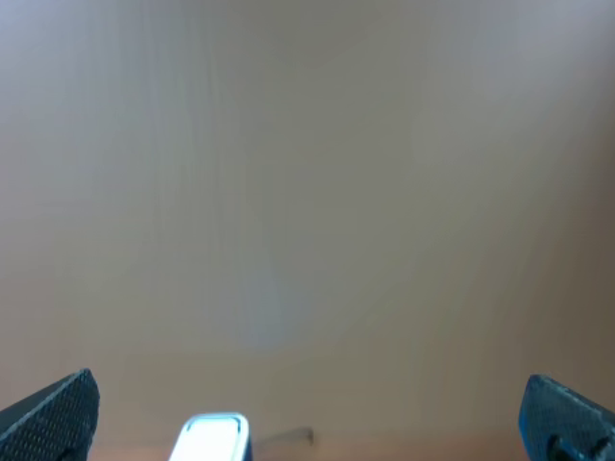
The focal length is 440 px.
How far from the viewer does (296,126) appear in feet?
2.019

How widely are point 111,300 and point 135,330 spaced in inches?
2.36

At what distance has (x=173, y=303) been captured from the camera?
2.195ft

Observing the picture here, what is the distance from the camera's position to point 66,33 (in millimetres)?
647

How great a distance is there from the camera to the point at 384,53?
0.585 meters

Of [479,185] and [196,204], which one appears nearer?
[479,185]

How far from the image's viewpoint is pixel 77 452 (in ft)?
0.297

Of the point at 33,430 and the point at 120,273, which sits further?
the point at 120,273

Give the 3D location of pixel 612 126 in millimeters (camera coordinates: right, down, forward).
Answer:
(392, -134, 556)

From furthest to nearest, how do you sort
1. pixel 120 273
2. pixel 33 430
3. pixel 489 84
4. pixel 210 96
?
pixel 120 273 > pixel 210 96 > pixel 489 84 > pixel 33 430

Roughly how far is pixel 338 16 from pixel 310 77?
8.7 cm

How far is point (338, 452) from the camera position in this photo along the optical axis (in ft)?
2.094

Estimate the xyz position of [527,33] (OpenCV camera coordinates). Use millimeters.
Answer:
(282, -253, 557)

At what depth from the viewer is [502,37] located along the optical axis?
22.14 inches

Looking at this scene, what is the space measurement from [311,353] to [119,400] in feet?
1.066

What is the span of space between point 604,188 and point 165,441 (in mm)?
741

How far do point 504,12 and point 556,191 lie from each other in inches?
9.45

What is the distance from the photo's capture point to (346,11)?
1.921 ft

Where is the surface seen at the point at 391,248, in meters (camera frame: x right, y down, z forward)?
(0.118, 0.025, 0.616)

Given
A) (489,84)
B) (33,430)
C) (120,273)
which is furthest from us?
(120,273)

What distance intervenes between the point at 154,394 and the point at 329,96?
527mm

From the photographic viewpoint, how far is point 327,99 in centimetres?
60.5

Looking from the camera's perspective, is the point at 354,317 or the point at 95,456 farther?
the point at 95,456
